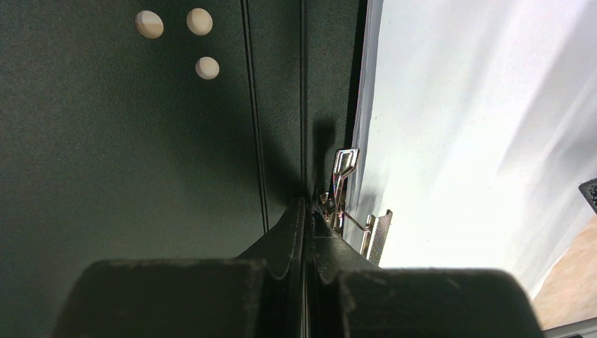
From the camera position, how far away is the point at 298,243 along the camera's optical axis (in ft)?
0.30

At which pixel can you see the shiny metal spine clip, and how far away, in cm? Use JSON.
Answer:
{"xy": [344, 162], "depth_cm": 13.9}

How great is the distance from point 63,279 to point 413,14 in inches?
7.51

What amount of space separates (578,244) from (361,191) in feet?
0.81

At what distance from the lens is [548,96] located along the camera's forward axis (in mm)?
157

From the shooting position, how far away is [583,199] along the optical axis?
0.734 feet

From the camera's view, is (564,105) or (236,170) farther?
(564,105)

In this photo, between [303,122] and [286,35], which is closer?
[286,35]

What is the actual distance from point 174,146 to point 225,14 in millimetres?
53

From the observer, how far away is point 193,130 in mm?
118

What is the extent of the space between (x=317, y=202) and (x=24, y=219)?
0.403 ft

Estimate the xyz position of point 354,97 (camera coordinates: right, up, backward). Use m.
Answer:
(0.021, 0.030, -0.129)

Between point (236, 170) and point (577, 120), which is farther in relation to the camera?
point (577, 120)

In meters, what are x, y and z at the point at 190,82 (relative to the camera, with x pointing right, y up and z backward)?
(-0.041, 0.031, -0.108)

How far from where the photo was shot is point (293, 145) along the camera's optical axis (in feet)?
0.44

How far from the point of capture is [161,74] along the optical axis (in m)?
0.10

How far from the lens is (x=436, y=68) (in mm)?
129

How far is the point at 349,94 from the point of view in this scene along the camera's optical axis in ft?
0.42
